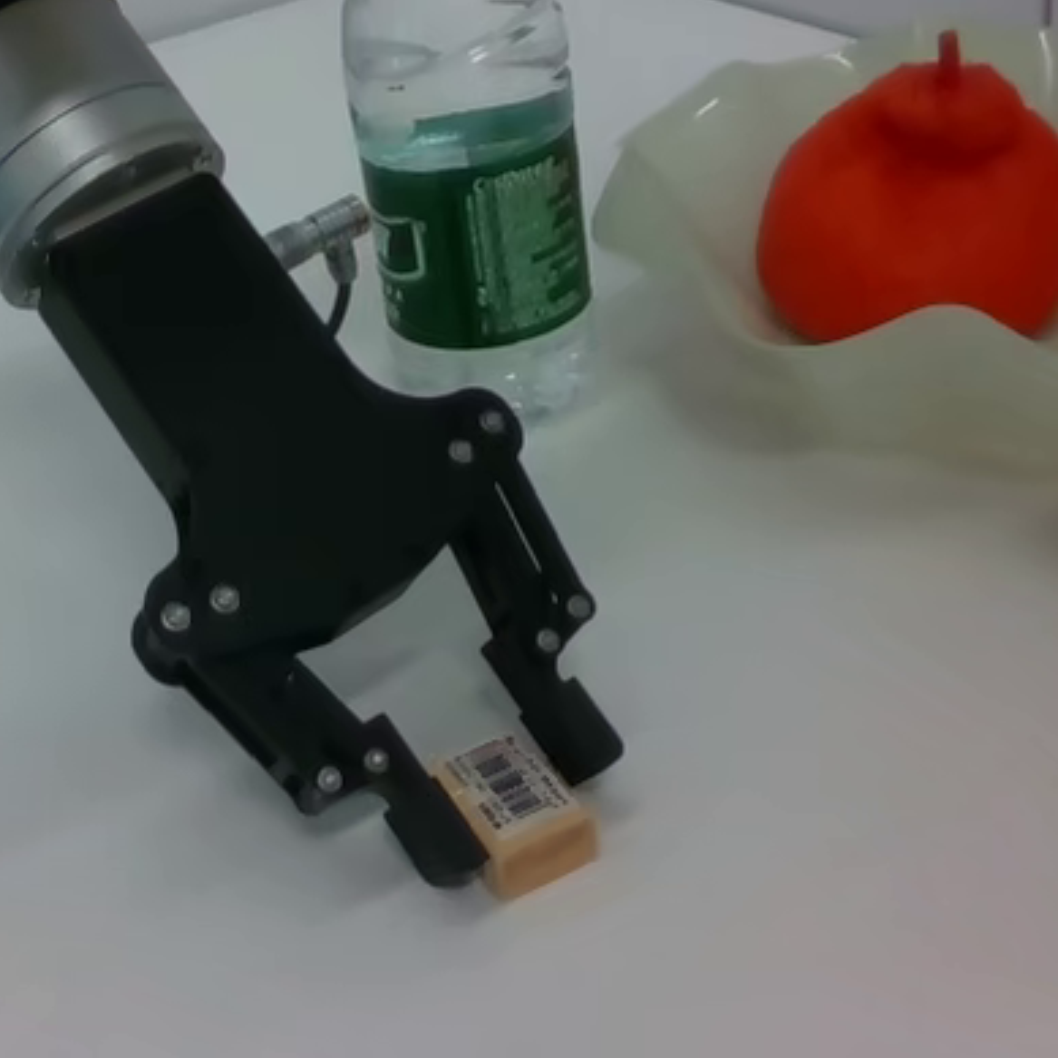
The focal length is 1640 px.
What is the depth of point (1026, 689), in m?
0.341
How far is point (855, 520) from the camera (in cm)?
40.0
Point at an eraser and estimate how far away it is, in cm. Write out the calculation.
Pixel: (520, 809)
Edges: (487, 740), (552, 881)
Apparent size = √((552 − 487)² + (881 − 740)²) = 155 px
Actual size ≈ 3.1 cm
Distance = focal length × actual size ÷ apparent size = 1640 × 3.1 ÷ 155 = 32.8 cm
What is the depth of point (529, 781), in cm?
32.4
